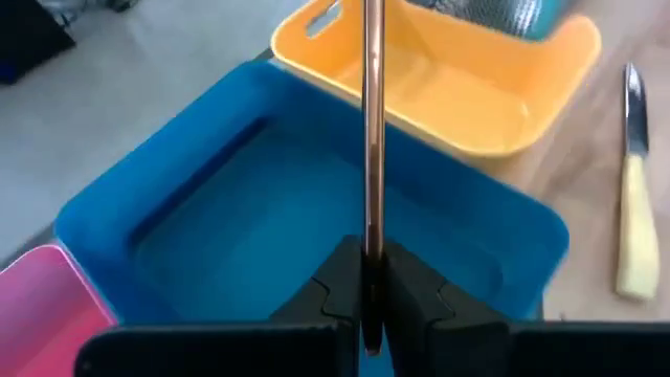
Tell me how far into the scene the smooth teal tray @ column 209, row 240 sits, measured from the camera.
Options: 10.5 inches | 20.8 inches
10.5 inches
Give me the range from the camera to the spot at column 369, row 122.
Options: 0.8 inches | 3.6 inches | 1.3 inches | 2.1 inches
3.6 inches
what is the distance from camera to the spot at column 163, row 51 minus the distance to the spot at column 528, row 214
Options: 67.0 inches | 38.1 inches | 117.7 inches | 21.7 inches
67.0 inches
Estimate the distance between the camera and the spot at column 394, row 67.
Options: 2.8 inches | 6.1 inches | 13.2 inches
13.2 inches
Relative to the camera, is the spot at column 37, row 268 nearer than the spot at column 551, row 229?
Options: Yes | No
No
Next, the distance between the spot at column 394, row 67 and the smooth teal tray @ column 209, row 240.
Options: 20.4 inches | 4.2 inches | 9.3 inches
9.3 inches
